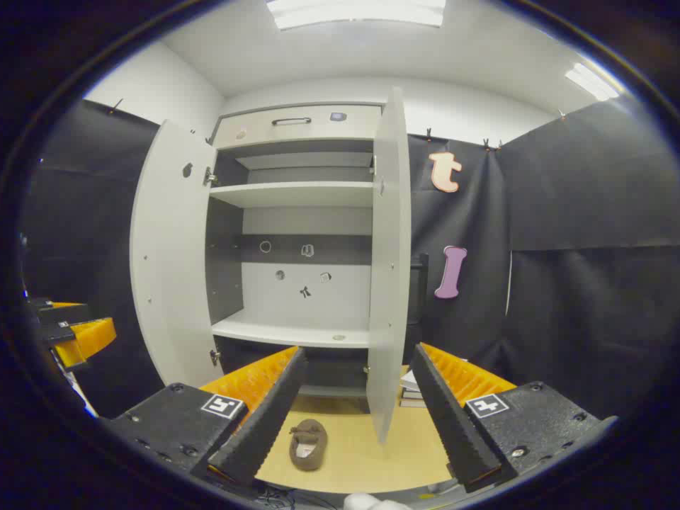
Operator: whether point (270,161) is farther from the viewer than point (498,139)
Robot: nope
Operator: Measure point (498,139) to point (485,141), straight line. In m, please.
Robot: 0.137
Operator: Of point (484,173) and point (344,123), which lies nearer to the camera?
Robot: point (344,123)
